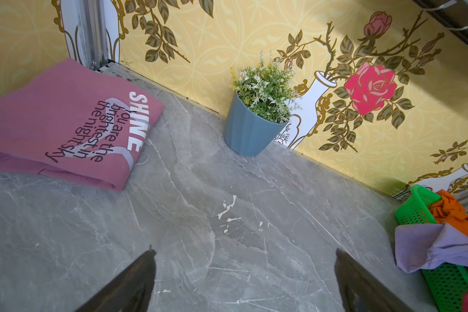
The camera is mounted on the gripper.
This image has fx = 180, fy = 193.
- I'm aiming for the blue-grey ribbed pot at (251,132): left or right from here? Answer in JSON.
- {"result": "right"}
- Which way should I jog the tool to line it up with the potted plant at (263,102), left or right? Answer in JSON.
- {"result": "right"}
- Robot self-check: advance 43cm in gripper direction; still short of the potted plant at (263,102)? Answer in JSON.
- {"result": false}
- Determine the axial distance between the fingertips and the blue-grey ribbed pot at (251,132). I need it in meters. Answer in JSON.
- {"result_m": 0.302}
